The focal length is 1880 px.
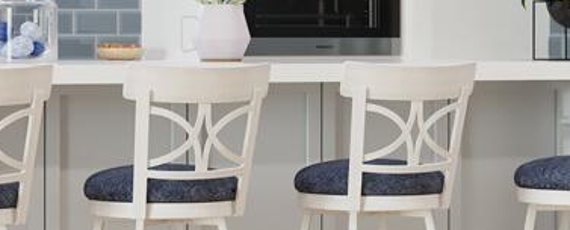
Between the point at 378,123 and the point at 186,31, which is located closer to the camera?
the point at 378,123

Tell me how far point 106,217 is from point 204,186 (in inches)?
9.8

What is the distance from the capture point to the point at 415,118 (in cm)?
471

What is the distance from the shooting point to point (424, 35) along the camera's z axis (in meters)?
7.04

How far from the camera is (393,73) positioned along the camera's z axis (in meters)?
4.51

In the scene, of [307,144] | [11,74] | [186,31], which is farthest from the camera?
[186,31]

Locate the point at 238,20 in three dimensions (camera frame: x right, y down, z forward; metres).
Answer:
(-0.12, -0.25, 4.97)

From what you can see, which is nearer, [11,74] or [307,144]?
[11,74]

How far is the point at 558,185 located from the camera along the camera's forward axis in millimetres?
4836

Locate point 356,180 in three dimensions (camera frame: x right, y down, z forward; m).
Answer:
(0.17, 0.16, 4.53)

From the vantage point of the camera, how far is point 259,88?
4394 mm

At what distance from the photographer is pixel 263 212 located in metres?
5.11

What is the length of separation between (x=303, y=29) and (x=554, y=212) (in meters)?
1.57

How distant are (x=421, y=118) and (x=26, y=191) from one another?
3.21 feet

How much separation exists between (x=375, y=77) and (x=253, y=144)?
353 mm

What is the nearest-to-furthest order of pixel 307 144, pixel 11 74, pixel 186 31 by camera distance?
1. pixel 11 74
2. pixel 307 144
3. pixel 186 31

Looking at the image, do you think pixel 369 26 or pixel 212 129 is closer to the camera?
pixel 212 129

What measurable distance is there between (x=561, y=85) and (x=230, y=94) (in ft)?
4.75

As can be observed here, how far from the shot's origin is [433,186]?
463 cm

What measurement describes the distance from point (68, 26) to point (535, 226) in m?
2.21

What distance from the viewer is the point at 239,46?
499 cm

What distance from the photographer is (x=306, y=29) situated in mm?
6852

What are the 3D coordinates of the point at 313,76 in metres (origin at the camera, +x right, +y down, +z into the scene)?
(0.07, -0.10, 4.81)
